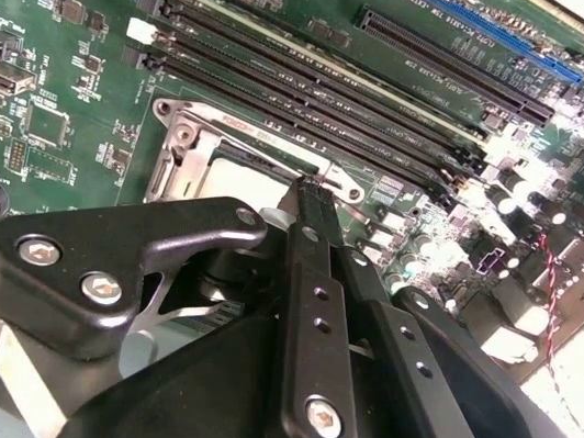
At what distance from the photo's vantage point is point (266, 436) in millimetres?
66

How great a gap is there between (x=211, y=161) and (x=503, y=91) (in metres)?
0.12

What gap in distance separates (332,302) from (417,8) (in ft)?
0.43

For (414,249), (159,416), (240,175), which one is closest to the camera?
(159,416)

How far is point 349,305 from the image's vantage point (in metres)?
0.11

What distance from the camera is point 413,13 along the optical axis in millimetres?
171

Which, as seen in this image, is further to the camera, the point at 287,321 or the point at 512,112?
the point at 512,112

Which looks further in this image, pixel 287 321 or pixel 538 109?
pixel 538 109

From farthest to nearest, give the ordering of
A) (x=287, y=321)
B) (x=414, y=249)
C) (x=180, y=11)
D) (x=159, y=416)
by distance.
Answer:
1. (x=414, y=249)
2. (x=180, y=11)
3. (x=287, y=321)
4. (x=159, y=416)

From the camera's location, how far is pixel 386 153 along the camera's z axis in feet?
0.64

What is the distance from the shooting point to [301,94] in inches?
7.06

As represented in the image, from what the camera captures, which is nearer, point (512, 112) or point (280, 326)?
point (280, 326)

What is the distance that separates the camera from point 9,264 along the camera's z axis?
67 millimetres

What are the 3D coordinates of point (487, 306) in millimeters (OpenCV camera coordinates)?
(101, 45, 227)

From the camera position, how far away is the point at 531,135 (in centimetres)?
19.6

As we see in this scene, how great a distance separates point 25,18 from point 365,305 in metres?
0.17

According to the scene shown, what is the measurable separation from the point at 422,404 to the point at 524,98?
14.9cm

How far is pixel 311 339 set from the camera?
80mm

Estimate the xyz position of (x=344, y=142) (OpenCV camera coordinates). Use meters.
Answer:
(0.022, -0.033, 0.190)

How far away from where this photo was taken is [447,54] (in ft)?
0.56

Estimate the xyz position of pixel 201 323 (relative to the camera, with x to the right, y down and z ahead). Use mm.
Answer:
(-52, 59, 244)

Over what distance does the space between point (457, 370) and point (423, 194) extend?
0.395 ft

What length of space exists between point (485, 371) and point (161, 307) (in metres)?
0.08
